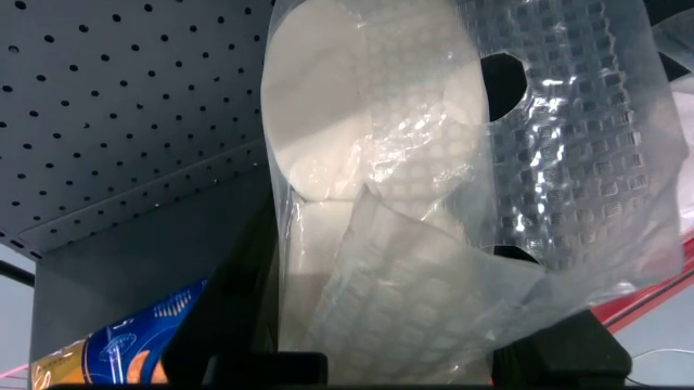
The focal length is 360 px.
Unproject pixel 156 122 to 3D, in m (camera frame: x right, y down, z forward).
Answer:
(-0.182, -0.074, 0.341)

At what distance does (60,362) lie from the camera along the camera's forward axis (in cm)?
27.5

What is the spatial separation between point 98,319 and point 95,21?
0.270 meters

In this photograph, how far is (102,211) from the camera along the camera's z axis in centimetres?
37.6

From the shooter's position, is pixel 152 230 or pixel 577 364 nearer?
pixel 577 364

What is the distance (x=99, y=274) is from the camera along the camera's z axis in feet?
1.215

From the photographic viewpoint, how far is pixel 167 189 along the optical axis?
0.395 metres

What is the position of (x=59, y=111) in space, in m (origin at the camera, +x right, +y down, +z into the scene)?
(-0.242, -0.075, 0.298)

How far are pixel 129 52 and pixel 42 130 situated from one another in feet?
0.335

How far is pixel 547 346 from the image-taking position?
80mm

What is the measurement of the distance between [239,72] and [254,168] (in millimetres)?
121

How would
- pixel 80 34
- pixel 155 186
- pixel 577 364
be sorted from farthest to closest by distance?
1. pixel 155 186
2. pixel 80 34
3. pixel 577 364

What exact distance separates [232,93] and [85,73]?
12.1 cm

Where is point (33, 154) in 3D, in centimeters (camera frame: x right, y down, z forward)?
(-27.4, -4.0, 31.0)

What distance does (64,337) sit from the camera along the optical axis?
1.107 ft

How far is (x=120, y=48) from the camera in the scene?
0.289 metres

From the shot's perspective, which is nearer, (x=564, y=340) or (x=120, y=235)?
(x=564, y=340)

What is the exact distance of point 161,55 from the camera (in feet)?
1.002

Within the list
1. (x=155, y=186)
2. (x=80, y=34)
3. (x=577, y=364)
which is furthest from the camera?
(x=155, y=186)

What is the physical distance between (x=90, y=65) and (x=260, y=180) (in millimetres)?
197

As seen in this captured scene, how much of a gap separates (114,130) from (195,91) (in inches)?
3.24

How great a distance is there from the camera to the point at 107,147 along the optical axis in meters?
0.335
